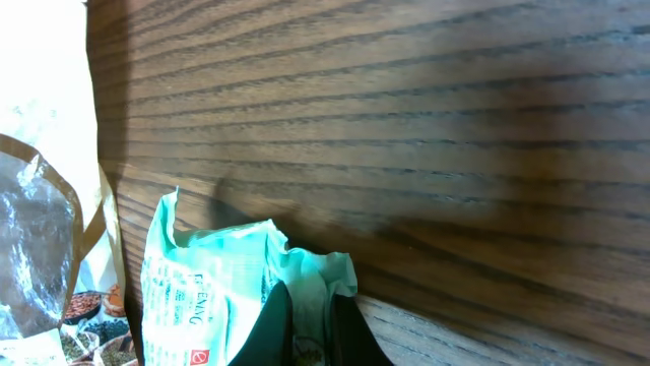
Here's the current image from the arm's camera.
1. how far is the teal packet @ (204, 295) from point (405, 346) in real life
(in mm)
64mm
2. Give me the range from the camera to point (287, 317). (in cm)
7.4cm
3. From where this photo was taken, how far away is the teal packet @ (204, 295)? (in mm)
101mm
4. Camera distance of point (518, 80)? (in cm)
7.4cm
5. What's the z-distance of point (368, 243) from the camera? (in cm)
10.0cm
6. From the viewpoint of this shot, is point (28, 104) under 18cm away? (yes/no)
yes
